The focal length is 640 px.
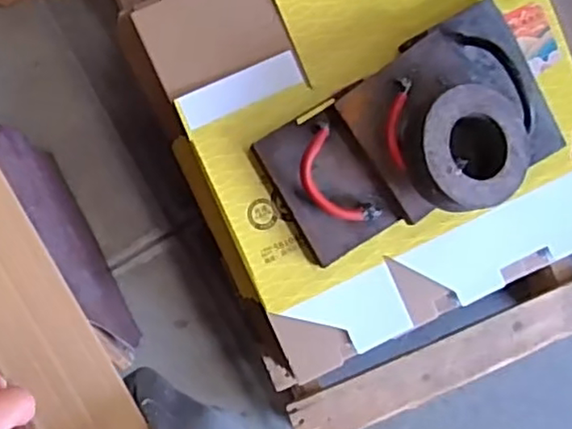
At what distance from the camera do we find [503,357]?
1126 mm

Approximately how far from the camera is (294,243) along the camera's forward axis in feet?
2.971

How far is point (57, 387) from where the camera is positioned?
323 mm

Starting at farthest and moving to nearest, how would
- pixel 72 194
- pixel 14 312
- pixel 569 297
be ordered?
pixel 569 297
pixel 72 194
pixel 14 312

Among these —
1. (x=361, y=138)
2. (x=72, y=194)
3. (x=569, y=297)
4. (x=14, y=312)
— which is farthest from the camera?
(x=569, y=297)

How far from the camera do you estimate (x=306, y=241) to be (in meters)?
0.894

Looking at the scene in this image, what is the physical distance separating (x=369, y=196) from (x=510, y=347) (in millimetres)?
436

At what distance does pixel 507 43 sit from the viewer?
3.045 ft

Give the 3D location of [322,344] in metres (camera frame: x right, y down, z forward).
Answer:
(0.049, 0.189, 0.924)

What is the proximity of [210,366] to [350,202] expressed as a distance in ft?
1.339

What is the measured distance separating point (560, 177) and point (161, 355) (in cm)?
69.3

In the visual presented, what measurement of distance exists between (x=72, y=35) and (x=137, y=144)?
0.209 meters

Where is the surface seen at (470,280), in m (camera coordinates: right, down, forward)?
(0.277, 0.102, 1.001)

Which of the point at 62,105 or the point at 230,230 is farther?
the point at 62,105

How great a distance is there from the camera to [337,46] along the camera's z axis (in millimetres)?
911

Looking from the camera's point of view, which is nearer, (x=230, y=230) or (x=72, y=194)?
(x=230, y=230)

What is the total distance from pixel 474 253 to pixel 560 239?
0.409 ft

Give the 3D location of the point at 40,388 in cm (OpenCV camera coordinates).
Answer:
(-12.9, 9.2, 32.0)

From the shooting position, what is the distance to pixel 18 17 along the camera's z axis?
1.033 m

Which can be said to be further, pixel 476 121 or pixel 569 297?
pixel 569 297

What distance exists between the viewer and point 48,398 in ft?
1.056

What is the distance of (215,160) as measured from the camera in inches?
34.44

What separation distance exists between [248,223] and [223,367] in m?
0.344
